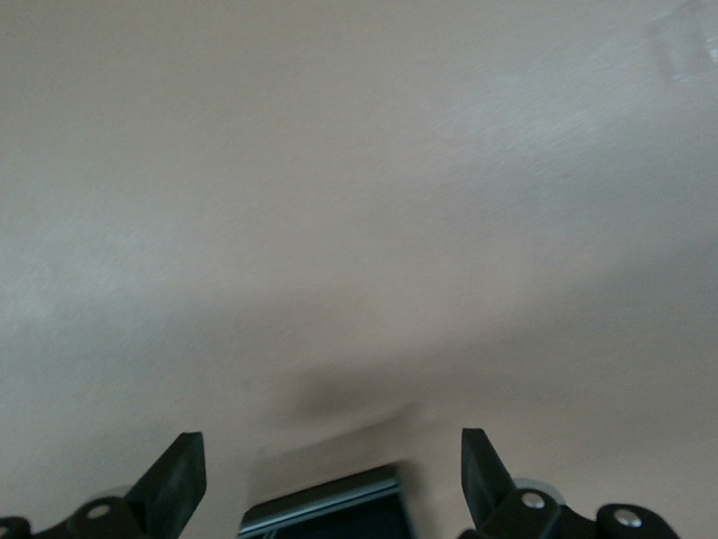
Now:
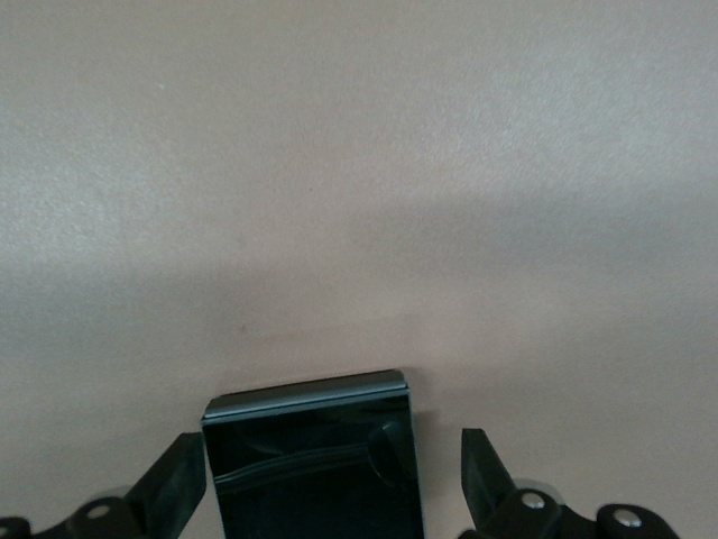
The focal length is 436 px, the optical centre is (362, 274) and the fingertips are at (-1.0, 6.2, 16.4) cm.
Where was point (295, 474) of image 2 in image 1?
out of view
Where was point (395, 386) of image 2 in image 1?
[389, 484]
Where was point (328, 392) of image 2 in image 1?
[337, 495]
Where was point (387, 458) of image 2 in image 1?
out of view
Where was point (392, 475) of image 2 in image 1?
out of view
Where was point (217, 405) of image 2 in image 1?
[249, 519]
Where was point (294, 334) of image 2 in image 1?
[303, 448]
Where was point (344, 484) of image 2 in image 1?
out of view
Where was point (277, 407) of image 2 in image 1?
[298, 515]
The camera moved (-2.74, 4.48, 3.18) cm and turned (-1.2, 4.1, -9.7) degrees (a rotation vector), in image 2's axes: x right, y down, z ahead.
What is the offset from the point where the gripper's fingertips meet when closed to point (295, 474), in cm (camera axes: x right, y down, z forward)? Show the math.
Same point in image 1: out of view, so can't triangulate
Depth by eye ≈ 15.0 cm
Right of the camera = (x - centre x) · depth / focal length = (295 - 362) · 15.0 / 436 = -2.3 cm
Down from the camera = (y - centre y) · depth / focal length = (474 - 274) · 15.0 / 436 = 6.9 cm
From the fingertips = (right, down, depth) - fingertips = (-2.3, 6.9, 15.0) - (-1.0, 6.2, 16.4) = (-1.3, 0.7, -1.4) cm
Between the fingers? yes
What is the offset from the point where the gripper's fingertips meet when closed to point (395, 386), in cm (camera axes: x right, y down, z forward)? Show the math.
Same point in image 1: (389, 484)
Lens distortion: small
Without the rotation = (389, 484) rotated by (1.2, -4.1, 9.7) degrees = (323, 472)
Parallax in y = 472 - 386 = 86 px
Pixels from centre = 472 - 274 = 198 px
Depth = (focal length · move down - pixels from centre · move ahead) / parallax = (436 · 4.48 - 198 · 3.18) / 86 = (1953.28 - 629.64) / 86 = 1323.64 / 86 = 15.4 cm
Right of the camera = (x - centre x) · depth / focal length = (395 - 362) · 15.4 / 436 = 1.2 cm
Down from the camera = (y - centre y) · depth / focal length = (386 - 274) · 15.4 / 436 = 4.0 cm
From the fingertips = (right, down, depth) - fingertips = (1.2, 4.0, 15.4) - (-1.0, 6.2, 16.4) = (2.2, -2.2, -1.0) cm
Between the fingers? no
